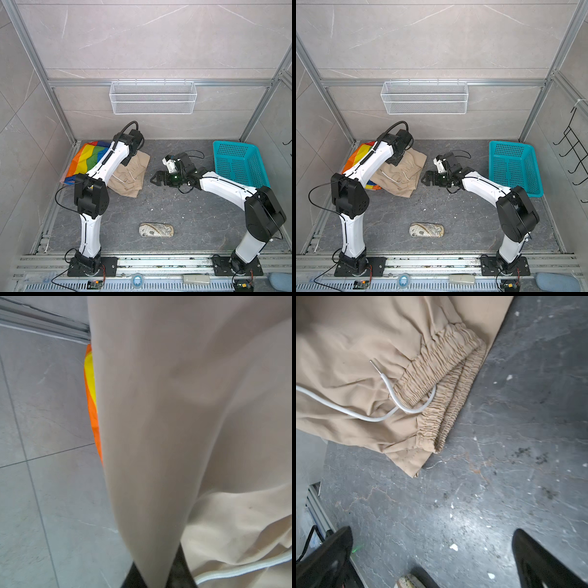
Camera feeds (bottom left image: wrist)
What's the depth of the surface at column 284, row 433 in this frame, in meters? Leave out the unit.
0.088

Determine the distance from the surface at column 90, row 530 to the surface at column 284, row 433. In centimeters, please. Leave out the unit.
47.6

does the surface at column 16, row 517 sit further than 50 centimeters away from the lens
no

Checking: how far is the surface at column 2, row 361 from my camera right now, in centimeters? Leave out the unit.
35.3

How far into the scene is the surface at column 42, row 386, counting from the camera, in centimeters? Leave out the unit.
39.7

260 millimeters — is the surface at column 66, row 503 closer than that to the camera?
no

